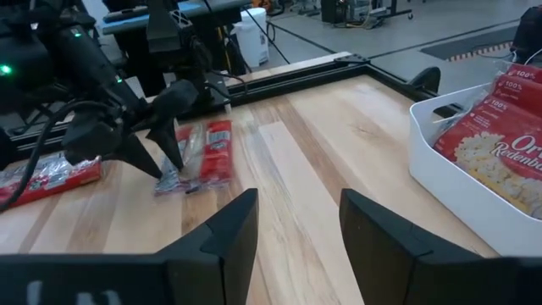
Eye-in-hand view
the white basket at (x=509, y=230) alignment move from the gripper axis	17.3 centimeters right, 7.6 centimeters down
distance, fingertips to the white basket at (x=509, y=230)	20.7 centimeters
